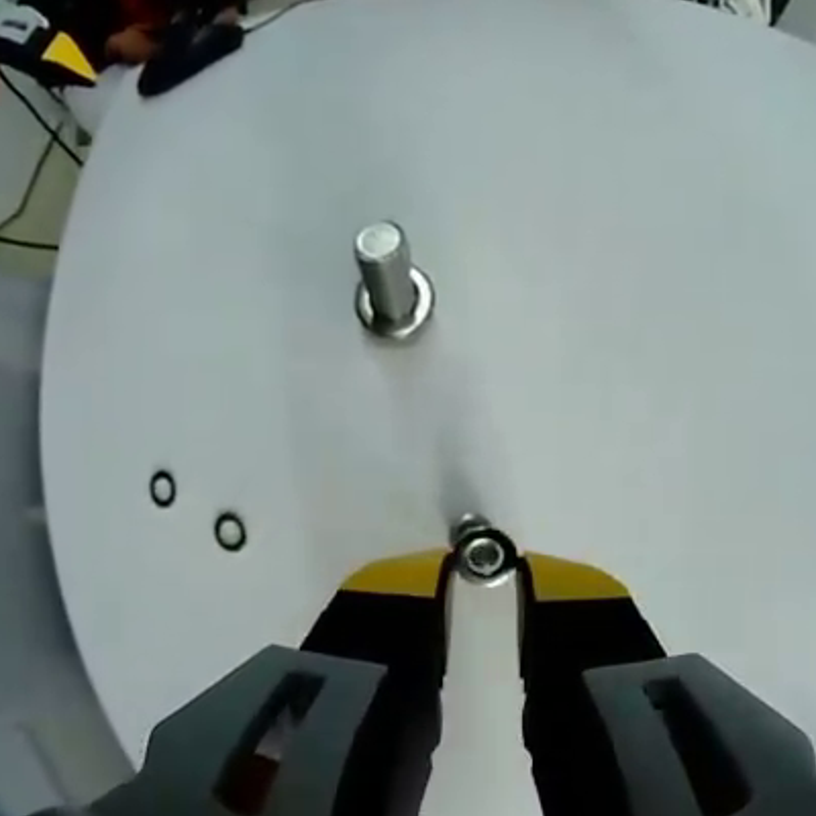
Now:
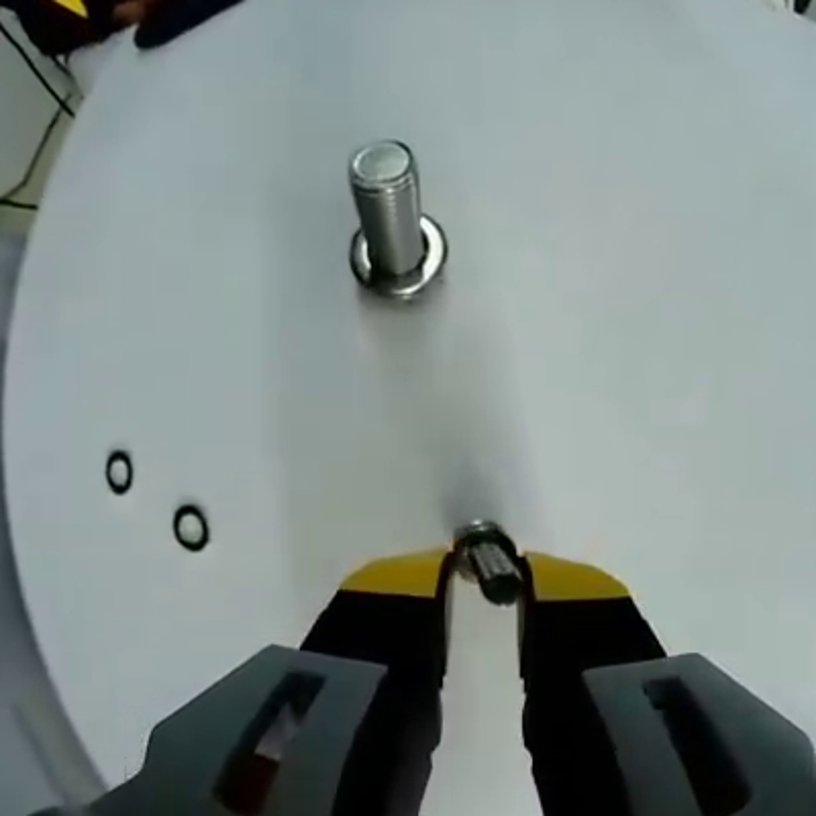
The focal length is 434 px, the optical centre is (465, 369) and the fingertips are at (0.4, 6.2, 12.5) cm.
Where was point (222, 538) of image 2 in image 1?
[258, 539]
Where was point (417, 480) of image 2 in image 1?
[419, 490]
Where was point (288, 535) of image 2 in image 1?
[313, 535]
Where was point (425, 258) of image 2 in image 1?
[416, 303]
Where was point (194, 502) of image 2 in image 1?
[233, 511]
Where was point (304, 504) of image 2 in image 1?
[326, 510]
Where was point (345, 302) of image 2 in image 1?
[350, 342]
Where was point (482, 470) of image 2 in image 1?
[476, 481]
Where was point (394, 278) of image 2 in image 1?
[392, 321]
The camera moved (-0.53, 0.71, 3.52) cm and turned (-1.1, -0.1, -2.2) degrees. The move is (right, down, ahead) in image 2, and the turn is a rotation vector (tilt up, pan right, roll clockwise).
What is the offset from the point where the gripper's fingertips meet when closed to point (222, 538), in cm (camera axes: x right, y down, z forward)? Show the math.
In image 1: (258, 539)
Lens distortion: too large to triangulate
Depth: about 13.8 cm
Right of the camera: about -9.3 cm
Down from the camera: about 6.5 cm
Offset = (right, down, depth) - fingertips = (-9.3, 6.5, 13.8) - (0.4, 6.2, 12.5) = (-9.7, 0.3, 1.3) cm
Would the fingertips close on that exact spot? no
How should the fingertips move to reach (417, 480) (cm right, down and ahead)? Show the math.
In image 1: (419, 490)
Lens distortion: small
Corrected for the turn = (419, 490) rotated by (1.1, 0.1, 2.2) degrees = (416, 479)
Disparity in x = 416 - 417 = -1 px, too small to triangulate
Depth: about 14.9 cm
Right of the camera = (x - centre x) * depth / focal length = (417 - 465) * 14.9 / 434 = -1.6 cm
Down from the camera = (y - centre y) * depth / focal length = (480 - 369) * 14.9 / 434 = 3.8 cm
Offset = (right, down, depth) - fingertips = (-1.6, 3.8, 14.9) - (0.4, 6.2, 12.5) = (-2.0, -2.4, 2.4) cm
Would the fingertips close on that exact spot? no
